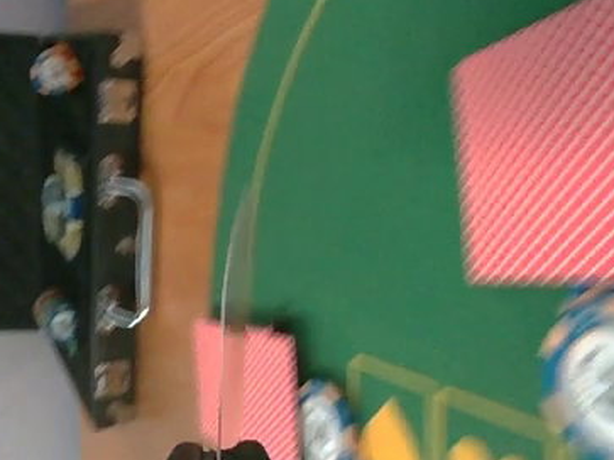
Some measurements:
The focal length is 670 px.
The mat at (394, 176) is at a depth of 22.5 centimetres.
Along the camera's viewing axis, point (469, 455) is 20.2 centimetres out.
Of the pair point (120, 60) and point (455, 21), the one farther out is point (120, 60).
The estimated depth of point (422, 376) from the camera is 21.8 centimetres.
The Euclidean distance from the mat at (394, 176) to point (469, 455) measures 8.9 centimetres.
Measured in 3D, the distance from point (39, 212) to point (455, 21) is 53.7 centimetres.
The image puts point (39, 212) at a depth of 63.5 centimetres.
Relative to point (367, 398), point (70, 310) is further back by 34.1 centimetres.
